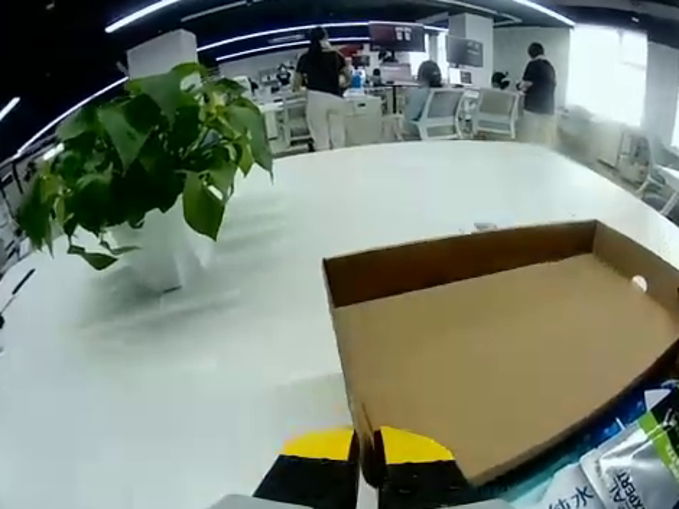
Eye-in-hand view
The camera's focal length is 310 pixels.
please estimate depth for the spot at x=393, y=26
A) 340cm B) 239cm C) 484cm D) 690cm
B

Judging from the image, how far is the spot at x=120, y=404 from the spot at x=380, y=204?
A) 23cm B) 11cm C) 50cm
C

Camera-to-spot at x=120, y=404 range?
A) 45cm B) 24cm C) 87cm D) 166cm
B

What distance separates the spot at x=152, y=327 from the camera?
A) 144cm B) 88cm C) 33cm D) 54cm
C

